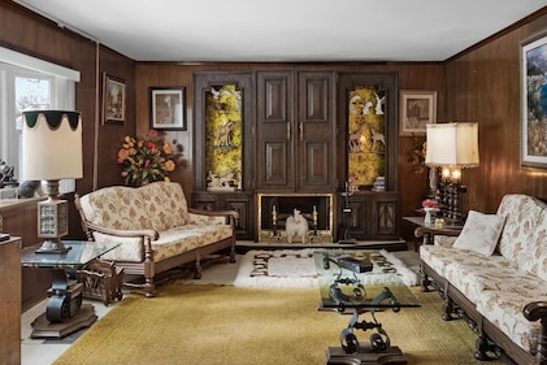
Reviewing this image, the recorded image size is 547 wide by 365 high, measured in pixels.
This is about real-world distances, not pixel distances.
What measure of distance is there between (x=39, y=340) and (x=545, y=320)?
319 centimetres

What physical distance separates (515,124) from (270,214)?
11.2 feet

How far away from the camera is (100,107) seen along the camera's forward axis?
19.8ft

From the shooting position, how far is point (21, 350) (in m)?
3.56

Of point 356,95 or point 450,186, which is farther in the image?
point 356,95

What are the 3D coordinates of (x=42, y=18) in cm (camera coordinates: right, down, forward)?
(-199, -141, 465)

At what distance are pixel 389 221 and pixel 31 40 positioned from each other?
4.63 metres

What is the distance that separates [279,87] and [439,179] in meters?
2.31

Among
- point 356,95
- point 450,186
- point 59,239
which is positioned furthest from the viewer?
point 356,95

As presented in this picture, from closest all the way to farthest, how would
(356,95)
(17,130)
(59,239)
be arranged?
(59,239) < (17,130) < (356,95)

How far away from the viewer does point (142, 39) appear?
5619 mm

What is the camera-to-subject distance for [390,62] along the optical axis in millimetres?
7011

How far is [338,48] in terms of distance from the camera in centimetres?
609

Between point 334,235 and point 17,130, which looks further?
point 334,235

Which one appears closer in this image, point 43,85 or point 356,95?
point 43,85

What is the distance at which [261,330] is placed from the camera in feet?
13.0

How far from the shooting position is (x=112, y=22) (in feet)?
16.0

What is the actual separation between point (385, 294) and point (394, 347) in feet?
1.15

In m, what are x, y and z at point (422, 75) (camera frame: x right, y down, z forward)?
(1.97, -1.41, 7.04)

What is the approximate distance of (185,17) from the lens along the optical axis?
4.62m

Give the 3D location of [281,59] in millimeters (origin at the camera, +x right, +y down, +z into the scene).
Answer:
(101, -1569, 6814)

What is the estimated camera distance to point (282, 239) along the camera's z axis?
7.03 m

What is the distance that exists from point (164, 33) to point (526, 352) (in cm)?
417
